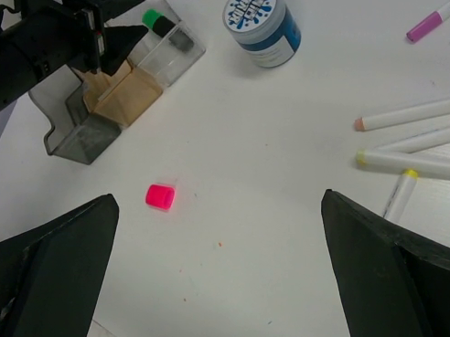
Operator: Tell me whether the pink cube at column 161, row 195 is left or right of the end effector.
Robot: Easy: left.
Operator: I need to line up with the blue-white disc at column 262, row 14. How far sideways, in cm?
Robot: From here, 3.7 cm to the right.
